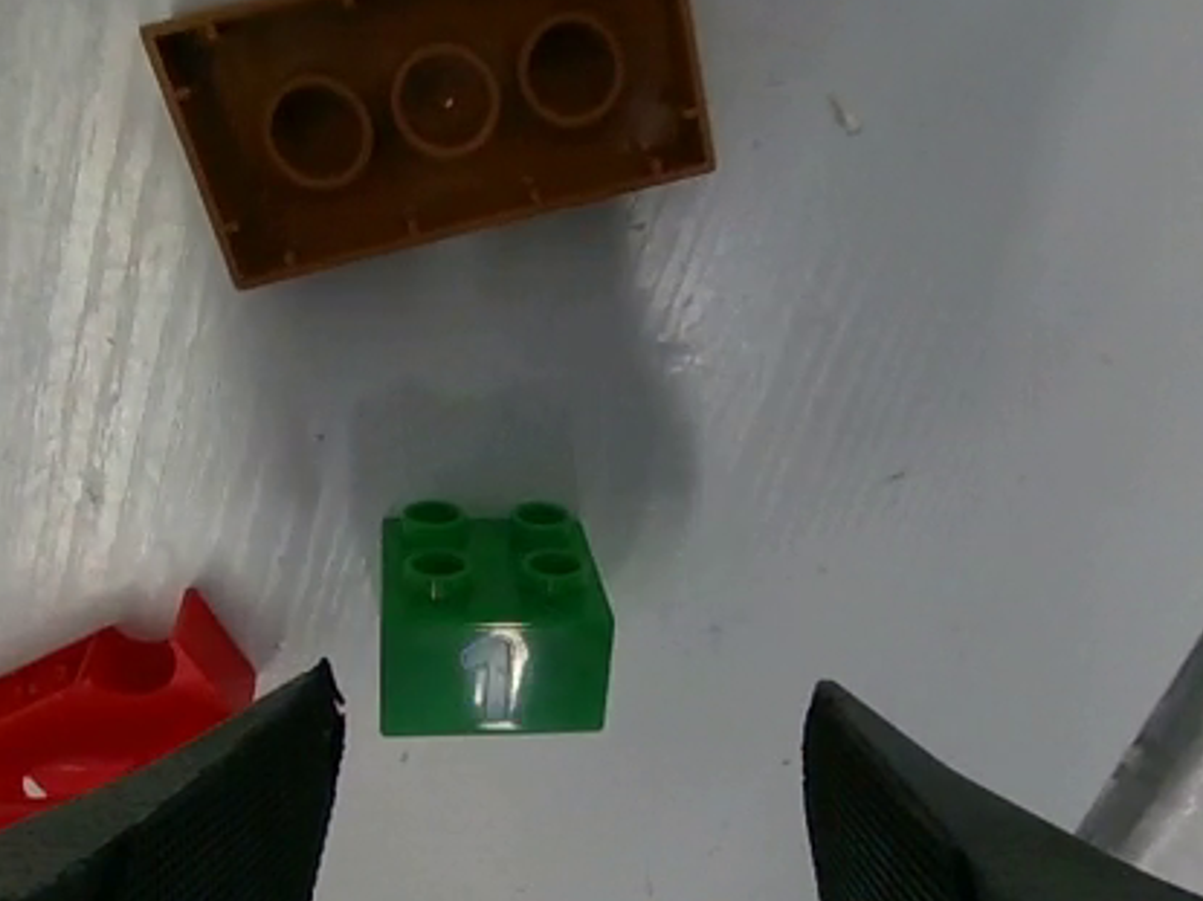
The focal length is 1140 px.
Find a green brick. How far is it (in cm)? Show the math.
Pixel: (494, 621)
Edges: (381, 619), (613, 619)
Apparent size = 613 - 381 = 232 px
Actual size ≈ 3.1 cm
Depth = focal length * actual size / apparent size = 1140 * 3.1 / 232 = 15.2 cm
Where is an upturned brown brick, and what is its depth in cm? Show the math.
Pixel: (433, 128)
Edges: (188, 158), (691, 32)
Apparent size = sqrt((691 - 188)^2 + (158 - 32)^2) = 519 px
Actual size ≈ 6.4 cm
Depth = focal length * actual size / apparent size = 1140 * 6.4 / 519 = 14.1 cm
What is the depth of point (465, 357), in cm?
16.5
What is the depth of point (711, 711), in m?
0.20
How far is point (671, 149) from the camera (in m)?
0.15
